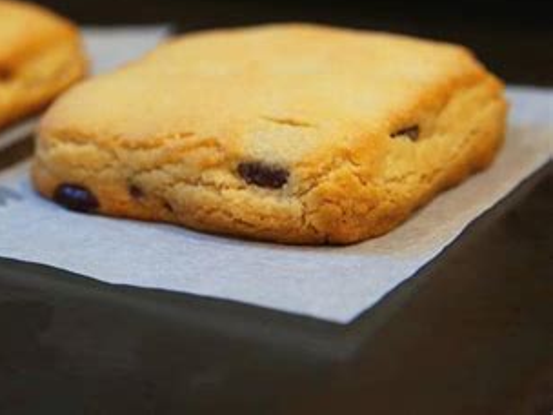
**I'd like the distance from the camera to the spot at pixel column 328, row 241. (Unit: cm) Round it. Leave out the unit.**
39

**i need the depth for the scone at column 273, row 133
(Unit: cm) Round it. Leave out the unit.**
39

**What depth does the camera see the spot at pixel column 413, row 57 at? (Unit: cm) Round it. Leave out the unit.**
42

